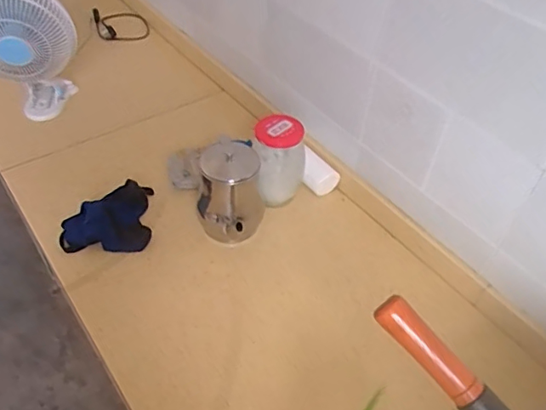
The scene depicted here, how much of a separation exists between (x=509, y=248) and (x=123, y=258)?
643mm

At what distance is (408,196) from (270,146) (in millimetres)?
264

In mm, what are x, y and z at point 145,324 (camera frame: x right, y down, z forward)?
(-204, 191, 814)

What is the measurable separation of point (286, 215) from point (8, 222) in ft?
5.72

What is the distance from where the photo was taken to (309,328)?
0.85m

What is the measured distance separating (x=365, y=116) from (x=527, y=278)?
38.6 cm

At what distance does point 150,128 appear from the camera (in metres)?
1.34

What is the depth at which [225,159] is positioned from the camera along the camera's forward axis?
908 mm

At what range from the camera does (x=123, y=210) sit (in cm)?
102.7

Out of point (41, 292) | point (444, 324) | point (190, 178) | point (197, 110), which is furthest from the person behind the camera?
point (41, 292)

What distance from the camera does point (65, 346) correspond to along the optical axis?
173.4 cm

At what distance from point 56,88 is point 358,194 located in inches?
33.45

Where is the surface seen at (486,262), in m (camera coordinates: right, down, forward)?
(0.338, 0.093, 0.851)

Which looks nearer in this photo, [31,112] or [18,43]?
[18,43]

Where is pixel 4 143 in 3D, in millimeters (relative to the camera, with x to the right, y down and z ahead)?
(-750, -172, 1444)

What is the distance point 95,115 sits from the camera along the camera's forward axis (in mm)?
1410

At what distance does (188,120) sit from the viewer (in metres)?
1.36

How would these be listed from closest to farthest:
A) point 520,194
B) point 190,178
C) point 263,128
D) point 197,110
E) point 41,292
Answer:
point 520,194 < point 263,128 < point 190,178 < point 197,110 < point 41,292

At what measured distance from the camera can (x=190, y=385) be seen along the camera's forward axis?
747mm

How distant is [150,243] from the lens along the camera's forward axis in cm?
97.7

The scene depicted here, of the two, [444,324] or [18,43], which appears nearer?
[444,324]

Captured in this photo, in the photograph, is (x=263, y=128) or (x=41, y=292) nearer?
(x=263, y=128)

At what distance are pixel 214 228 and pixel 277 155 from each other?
0.573 feet
